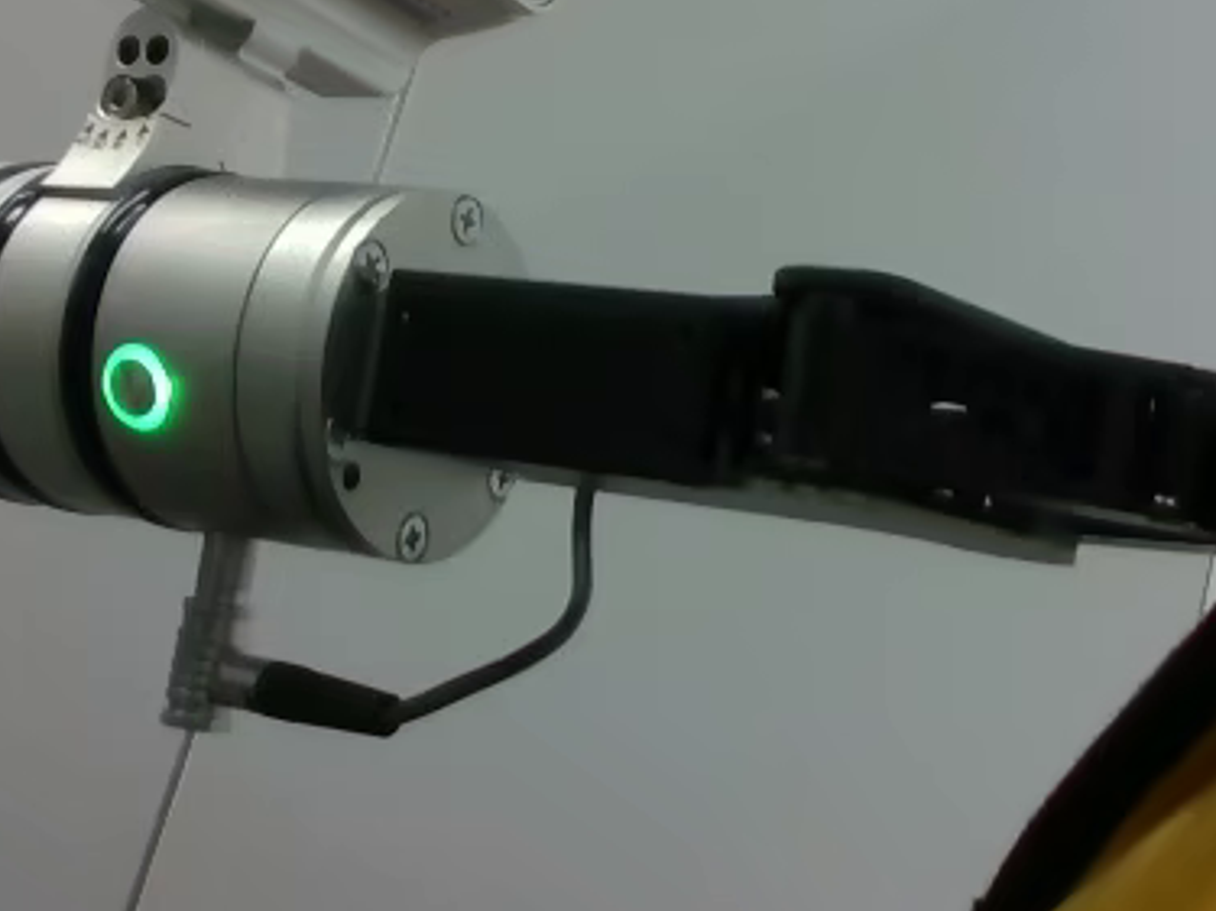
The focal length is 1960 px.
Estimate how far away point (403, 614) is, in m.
0.683
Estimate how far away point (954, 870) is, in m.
0.788
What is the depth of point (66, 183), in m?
0.331
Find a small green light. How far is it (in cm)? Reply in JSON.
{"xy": [137, 387], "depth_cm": 30.9}
